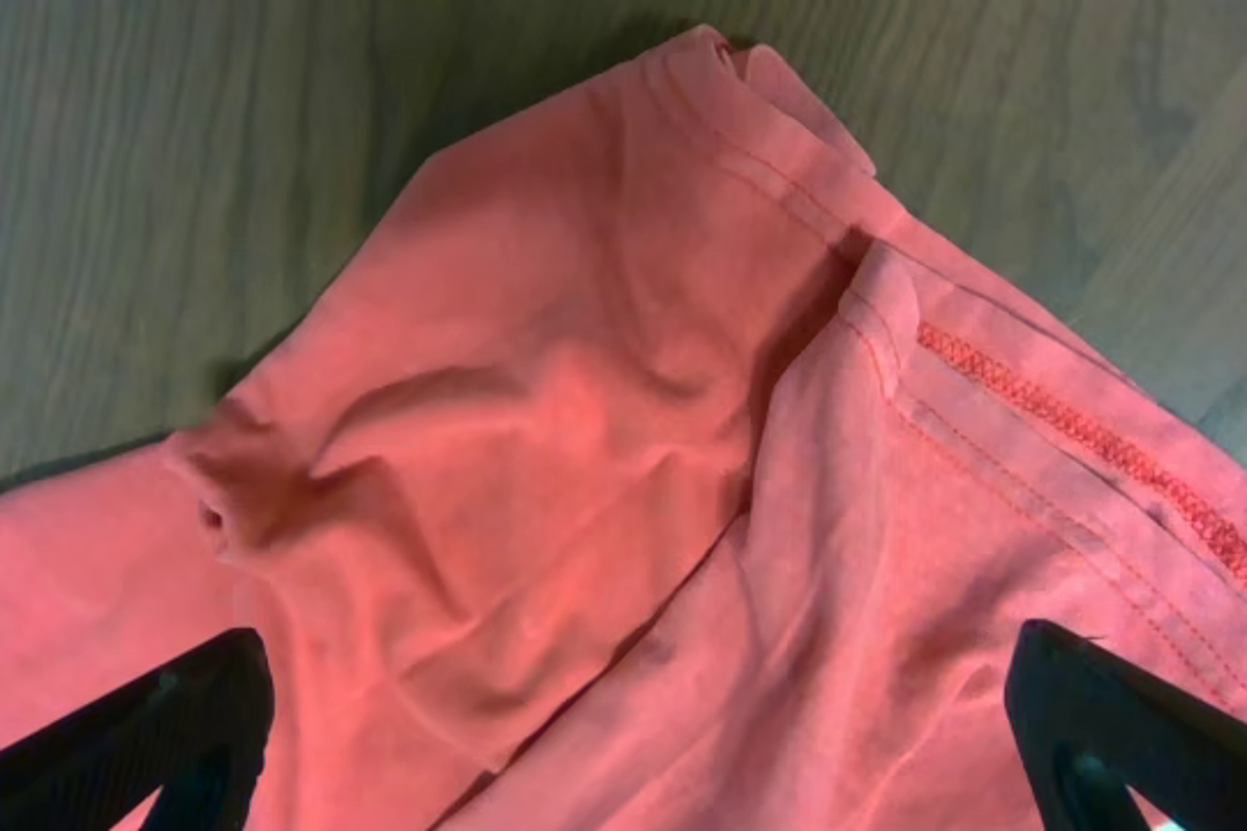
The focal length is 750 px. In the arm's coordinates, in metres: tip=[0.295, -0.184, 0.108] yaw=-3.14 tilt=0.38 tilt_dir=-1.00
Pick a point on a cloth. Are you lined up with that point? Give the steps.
Cloth: at (647, 492)
Going straight down, the gripper lands at: (723, 494)
Gap right in the picture ≈ -0.021 m
Gap up in the picture ≈ -0.001 m
Picture right, in the arm's axes = (cos(yaw), sin(yaw)) = (cos(-3.14), sin(-3.14)) = (-1.000, -0.002)
Picture up, in the arm's axes = (-sin(yaw), cos(yaw)) = (0.002, -1.000)
Move = gap right · picture right + gap up · picture up = -0.021 · (-1.000, -0.002) + (-0.001) · (0.002, -1.000) = (0.021, 0.001) m
Goal = tip + move = (0.295, -0.184) + (0.021, 0.001) = (0.316, -0.183) m
Distance to move = √(0.021² + 0.001²) = 0.021 m
Lined up (within 0.02 m)? 0.021 ≥ 0.02, so no
